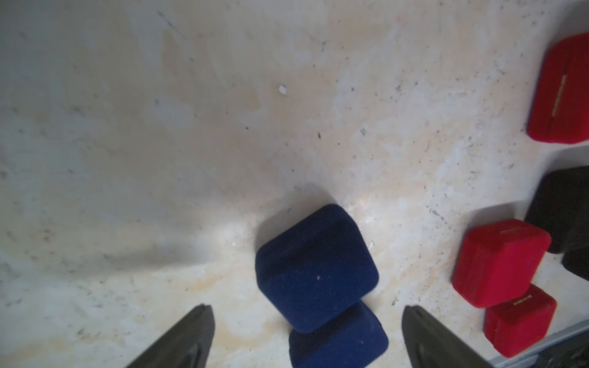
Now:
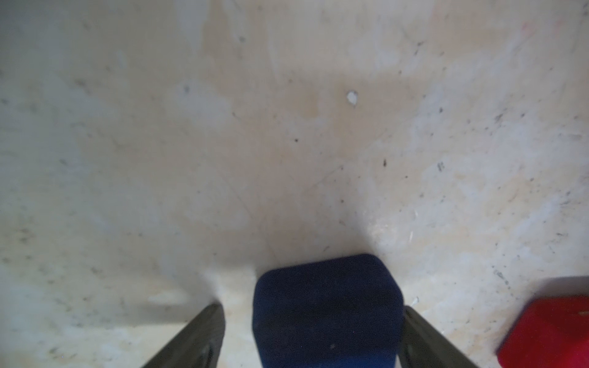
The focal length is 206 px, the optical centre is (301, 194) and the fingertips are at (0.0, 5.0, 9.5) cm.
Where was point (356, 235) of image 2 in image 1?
[310, 196]
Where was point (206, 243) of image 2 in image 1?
[192, 220]
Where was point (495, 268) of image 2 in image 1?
[430, 208]
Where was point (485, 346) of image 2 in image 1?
[440, 276]
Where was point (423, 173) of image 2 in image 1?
[351, 139]
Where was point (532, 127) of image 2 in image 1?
[426, 91]
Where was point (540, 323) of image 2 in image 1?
[473, 246]
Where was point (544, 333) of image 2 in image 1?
[476, 253]
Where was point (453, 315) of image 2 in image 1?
[406, 253]
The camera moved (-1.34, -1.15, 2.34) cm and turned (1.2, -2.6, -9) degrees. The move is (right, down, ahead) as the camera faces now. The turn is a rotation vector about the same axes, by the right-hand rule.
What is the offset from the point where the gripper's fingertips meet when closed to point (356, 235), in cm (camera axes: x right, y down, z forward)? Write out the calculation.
In image 1: (310, 196)
Lens distortion: small
Without the rotation = (310, 196) rotated by (-1.2, 2.6, 9) degrees = (319, 202)
Disparity in x = 319 - 356 = -37 px
Pixels from centre = 319 - 301 = 18 px
Depth = (focal length × move right - pixels from centre × move ahead) / disparity = (206 × (-1.34) - 18 × 2.34) / (-37) = (-276.04 - 42.12) / (-37) = -318.16 / (-37) = 8.6 cm
Right of the camera = (x - centre x) × depth / focal length = (356 - 301) × 8.6 / 206 = 2.3 cm
Down from the camera = (y - centre y) × depth / focal length = (235 - 194) × 8.6 / 206 = 1.7 cm
Offset = (right, down, depth) - fingertips = (2.3, 1.7, 8.6) - (0.0, 5.0, 9.5) = (2.3, -3.3, -0.9) cm
If I closed now, would that point be between the fingertips? no
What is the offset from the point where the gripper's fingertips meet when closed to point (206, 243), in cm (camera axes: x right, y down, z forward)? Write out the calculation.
In image 1: (192, 220)
Lens distortion: small
Without the rotation = (192, 220) rotated by (-1.2, 2.6, 9) degrees = (200, 207)
Disparity in y = 207 - 243 = -36 px
Pixels from centre = 207 - 194 = 13 px
Depth = (focal length × move down - pixels from centre × move ahead) / disparity = (206 × (-1.15) - 13 × 2.34) / (-36) = (-236.9 - 30.42) / (-36) = -267.32 / (-36) = 7.4 cm
Right of the camera ≈ -3.4 cm
Down from the camera ≈ 1.6 cm
Offset = (right, down, depth) - fingertips = (-3.4, 1.6, 7.4) - (0.0, 5.0, 9.5) = (-3.4, -3.4, -2.1) cm
If I closed now, would that point be between the fingertips? no
